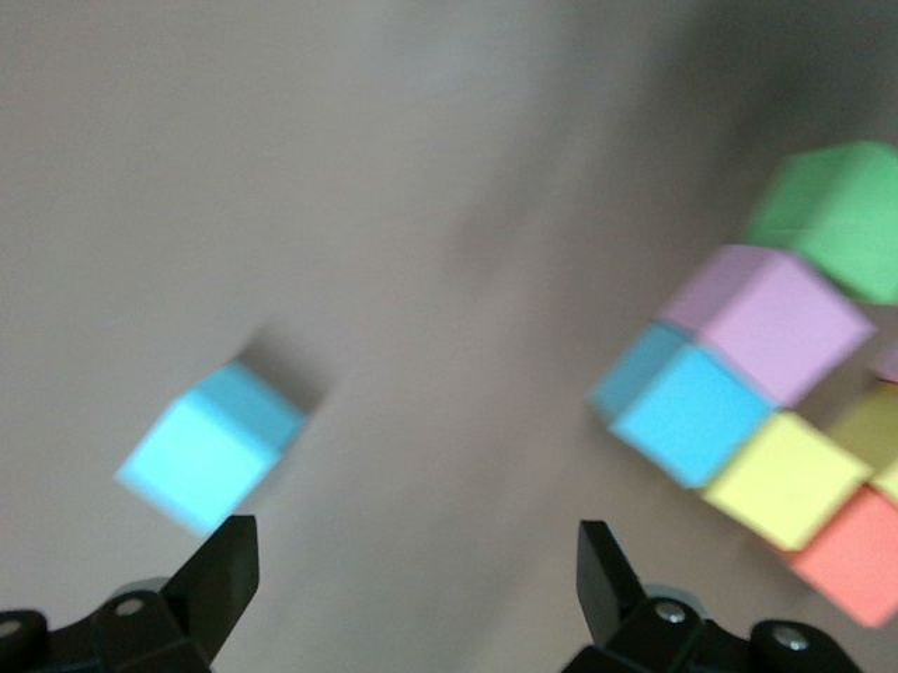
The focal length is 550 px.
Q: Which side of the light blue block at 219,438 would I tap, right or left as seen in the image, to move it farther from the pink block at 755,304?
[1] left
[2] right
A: [2] right
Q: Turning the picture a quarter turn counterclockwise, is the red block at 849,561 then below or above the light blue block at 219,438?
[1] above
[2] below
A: [1] above
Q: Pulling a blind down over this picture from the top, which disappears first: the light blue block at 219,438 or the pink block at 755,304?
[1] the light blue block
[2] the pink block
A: [2] the pink block
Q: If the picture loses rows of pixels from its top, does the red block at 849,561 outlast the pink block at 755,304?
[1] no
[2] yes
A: [2] yes
